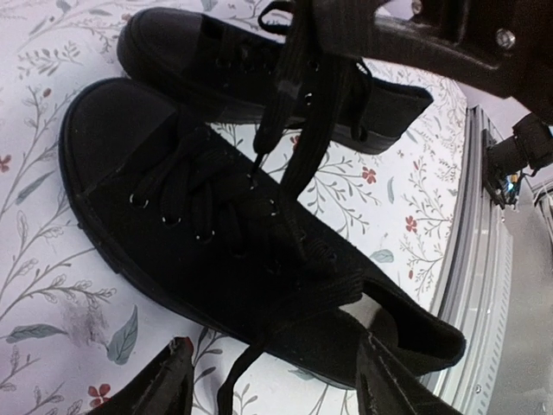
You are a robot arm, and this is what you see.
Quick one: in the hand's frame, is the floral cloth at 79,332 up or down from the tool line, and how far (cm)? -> 2.0 cm down
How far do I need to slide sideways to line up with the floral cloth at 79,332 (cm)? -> 9.7 cm to the left
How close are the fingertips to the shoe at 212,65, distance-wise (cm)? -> approx. 15.6 cm
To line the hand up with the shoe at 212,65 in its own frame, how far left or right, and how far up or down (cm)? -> 3.8 cm to the left / 9.3 cm up
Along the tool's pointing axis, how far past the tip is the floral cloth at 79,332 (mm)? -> approx. 14 mm
